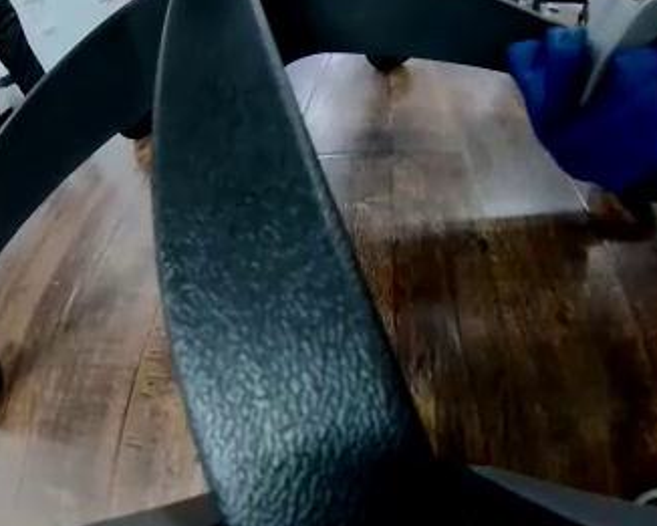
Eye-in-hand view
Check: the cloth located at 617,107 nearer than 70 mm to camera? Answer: no
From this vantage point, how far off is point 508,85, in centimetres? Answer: 35.8 cm
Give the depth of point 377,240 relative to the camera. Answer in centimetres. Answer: 20.9 cm
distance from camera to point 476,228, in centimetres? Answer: 20.1 cm
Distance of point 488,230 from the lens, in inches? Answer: 7.8 in
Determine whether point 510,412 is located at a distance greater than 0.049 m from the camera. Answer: yes
